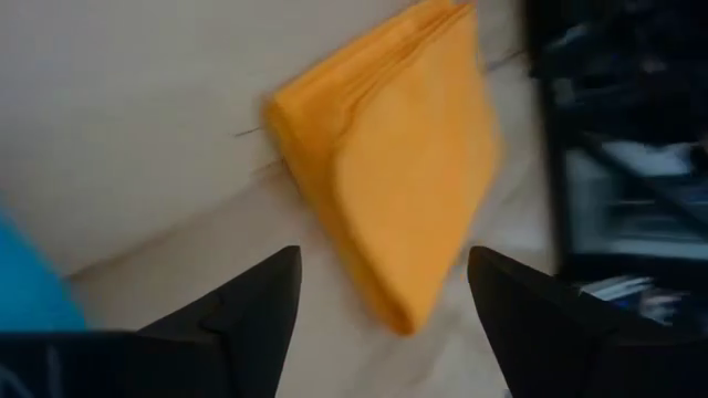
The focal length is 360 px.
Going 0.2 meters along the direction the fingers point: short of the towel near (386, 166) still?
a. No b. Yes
a
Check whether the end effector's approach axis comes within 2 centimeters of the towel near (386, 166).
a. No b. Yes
b
